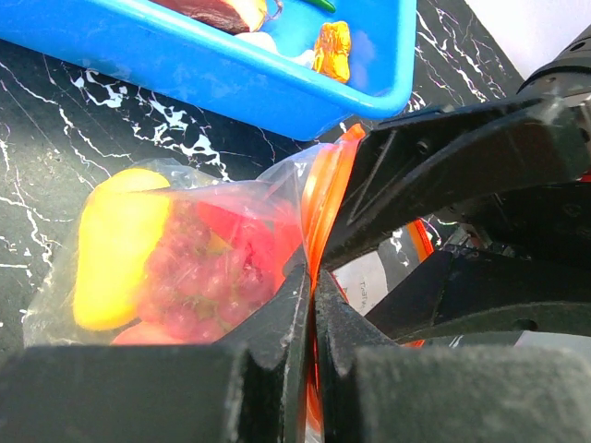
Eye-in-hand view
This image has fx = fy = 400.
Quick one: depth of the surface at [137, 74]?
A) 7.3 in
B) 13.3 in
B
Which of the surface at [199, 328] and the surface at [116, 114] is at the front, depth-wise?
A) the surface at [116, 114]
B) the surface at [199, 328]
B
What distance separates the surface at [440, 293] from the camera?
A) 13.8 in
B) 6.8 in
B
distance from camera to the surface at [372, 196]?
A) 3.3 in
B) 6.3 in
B
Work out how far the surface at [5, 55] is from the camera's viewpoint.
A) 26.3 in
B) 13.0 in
B
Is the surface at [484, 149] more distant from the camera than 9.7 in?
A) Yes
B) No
B
